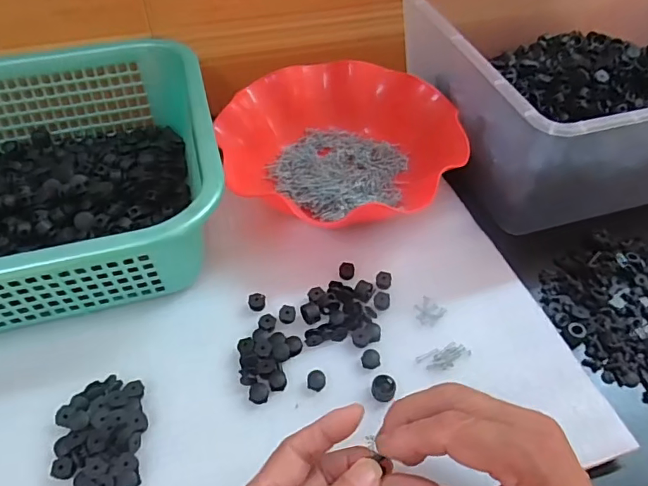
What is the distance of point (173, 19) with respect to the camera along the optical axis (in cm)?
52.4

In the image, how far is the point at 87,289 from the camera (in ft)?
1.230

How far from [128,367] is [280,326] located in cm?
11.5

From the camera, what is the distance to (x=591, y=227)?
0.466 meters

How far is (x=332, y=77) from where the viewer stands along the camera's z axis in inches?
21.05

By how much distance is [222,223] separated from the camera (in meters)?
0.465

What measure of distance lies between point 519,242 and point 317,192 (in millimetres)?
193

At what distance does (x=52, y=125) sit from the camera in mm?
537

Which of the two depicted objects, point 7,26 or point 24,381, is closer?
point 24,381

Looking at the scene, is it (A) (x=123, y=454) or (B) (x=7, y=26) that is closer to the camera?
(A) (x=123, y=454)

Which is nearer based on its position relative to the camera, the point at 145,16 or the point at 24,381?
the point at 24,381

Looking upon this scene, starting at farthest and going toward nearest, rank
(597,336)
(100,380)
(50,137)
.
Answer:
(50,137), (597,336), (100,380)

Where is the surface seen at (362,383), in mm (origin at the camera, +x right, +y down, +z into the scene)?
(28, 102, 365)

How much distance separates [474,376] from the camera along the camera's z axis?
0.365 m

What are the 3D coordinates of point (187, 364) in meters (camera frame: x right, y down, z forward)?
(-0.101, 0.090, 0.374)

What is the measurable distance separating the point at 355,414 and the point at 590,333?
226mm

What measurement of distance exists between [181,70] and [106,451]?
0.337 metres

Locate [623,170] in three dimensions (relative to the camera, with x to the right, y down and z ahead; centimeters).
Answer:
(25.3, -6.1, 42.6)

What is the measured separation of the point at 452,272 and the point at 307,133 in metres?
0.221

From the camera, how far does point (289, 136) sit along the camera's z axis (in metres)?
0.530

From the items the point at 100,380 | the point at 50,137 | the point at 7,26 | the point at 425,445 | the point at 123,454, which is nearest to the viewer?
the point at 425,445

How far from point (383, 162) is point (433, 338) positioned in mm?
203

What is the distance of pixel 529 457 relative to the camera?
224mm
